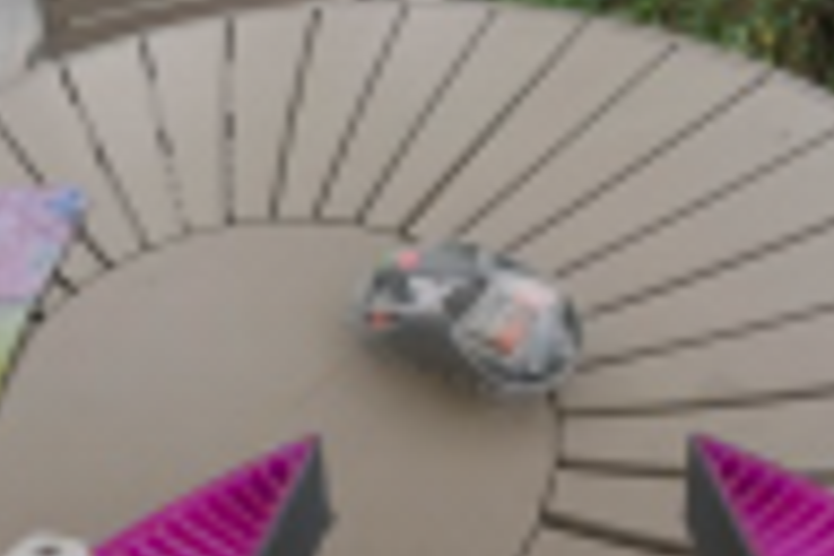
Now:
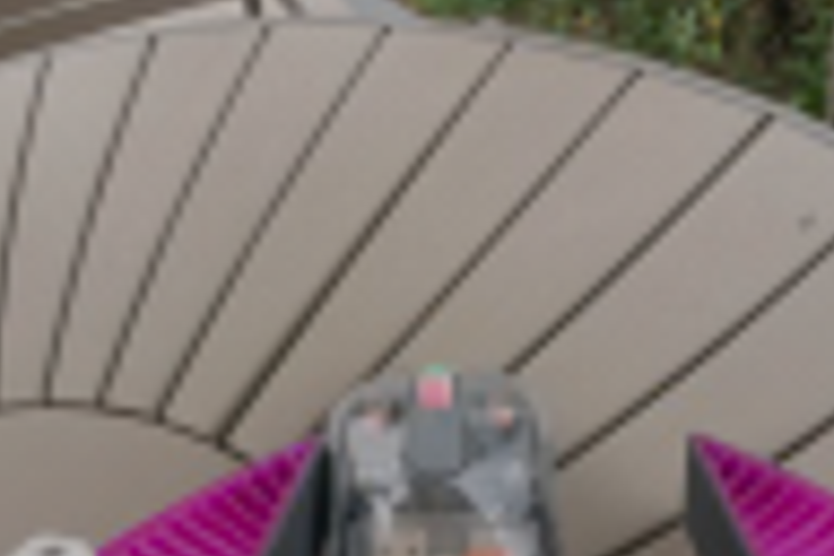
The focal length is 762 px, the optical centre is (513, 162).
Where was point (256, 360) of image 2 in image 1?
[418, 196]
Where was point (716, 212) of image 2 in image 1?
[717, 132]
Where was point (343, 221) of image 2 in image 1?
[470, 125]
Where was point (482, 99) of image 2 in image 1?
[562, 60]
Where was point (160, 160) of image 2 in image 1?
[338, 88]
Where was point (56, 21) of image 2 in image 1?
[189, 7]
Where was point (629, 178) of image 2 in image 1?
[660, 109]
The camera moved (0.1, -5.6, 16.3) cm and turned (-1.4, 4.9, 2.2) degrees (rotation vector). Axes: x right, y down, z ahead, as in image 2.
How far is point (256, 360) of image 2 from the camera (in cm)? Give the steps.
Same point in image 1: (418, 196)
Lens distortion: too large to triangulate
Depth by eye ≈ 24.0 cm
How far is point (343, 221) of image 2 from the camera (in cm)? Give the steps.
Same point in image 1: (470, 125)
Lens distortion: small
Corrected for the turn = (470, 125) rotated by (1.4, -4.9, -2.2) degrees = (402, 109)
Parallax in y = 109 - 221 = -112 px
Pixels from centre = 109 - 162 = -53 px
Depth = (focal length * move down - pixels from centre * move ahead) / parallax = (762 * (-5.6) - (-53) * 16.3) / (-112) = (-4267.2 - (-863.9)) / (-112) = -3403.3 / (-112) = 30.4 cm
